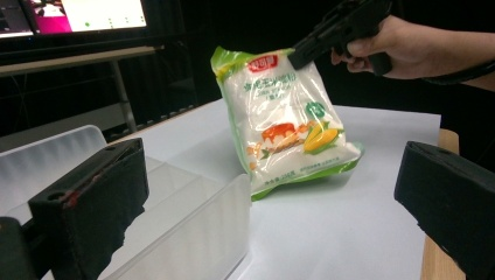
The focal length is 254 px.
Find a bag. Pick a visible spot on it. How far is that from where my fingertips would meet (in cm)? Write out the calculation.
Where the fingertips would meet: pixel (269, 157), depth ≈ 11.4 cm
Bag: pixel (286, 117), depth ≈ 31.3 cm
Forward = object depth − fingertip depth = 31.3 − 11.4 = 19.9 cm
Right of the fingertips ≈ 3.8 cm
Down from the fingertips ≈ -3.6 cm
Total distance = √(forward² + right² + down²) = √(19.9² + 3.8² + (-3.6)²) = 20.6 cm
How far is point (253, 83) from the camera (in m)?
0.33
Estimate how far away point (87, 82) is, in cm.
174.4
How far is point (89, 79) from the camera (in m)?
1.75
